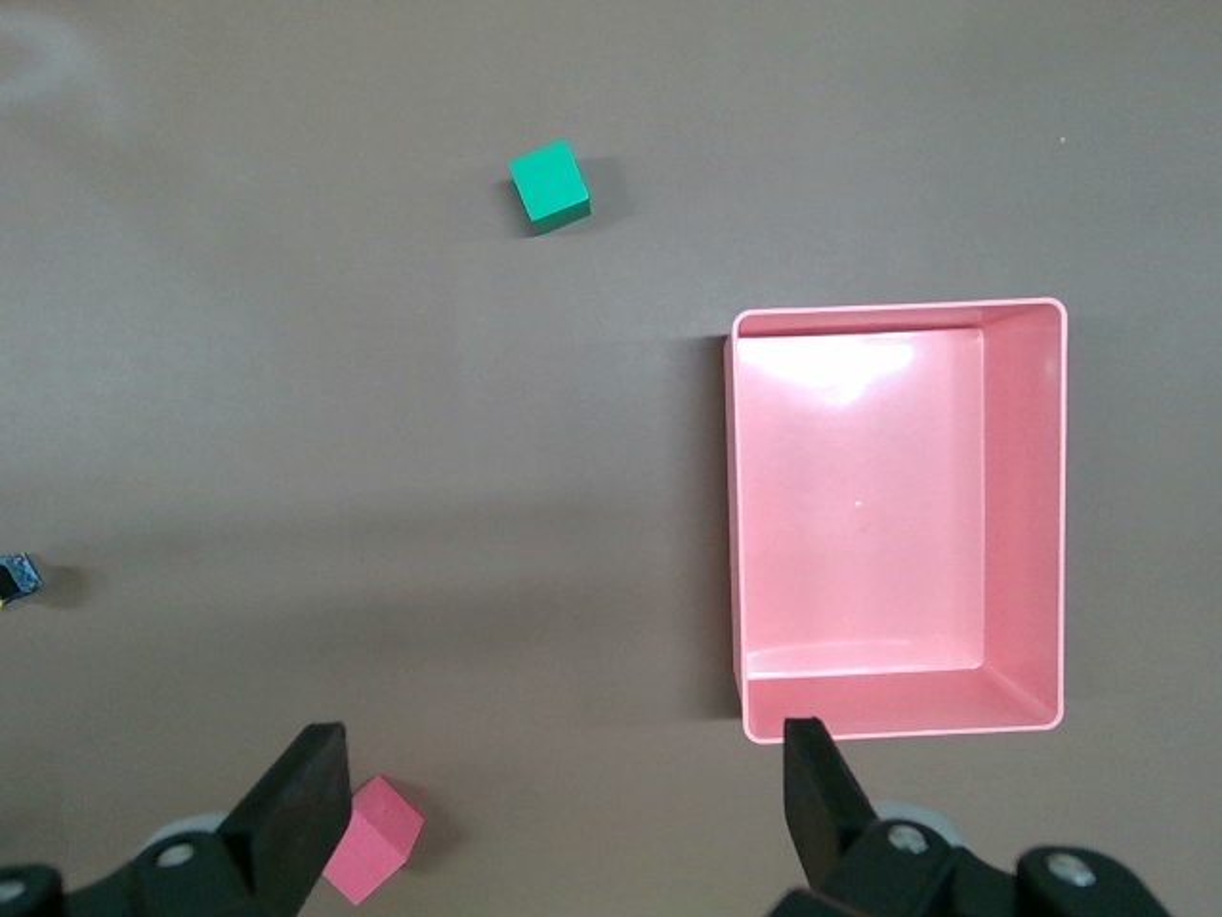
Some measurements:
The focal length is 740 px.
**Question:** Pushing it toward the image centre, which direction does the pink cube located at (384,830) go: left or right?
**Answer:** Right

**Question:** Suppose a toy car drives from the pink plastic bin located at (898,430) straight to the photo's right side. Does it have to cross the middle of the photo?
**Answer:** No

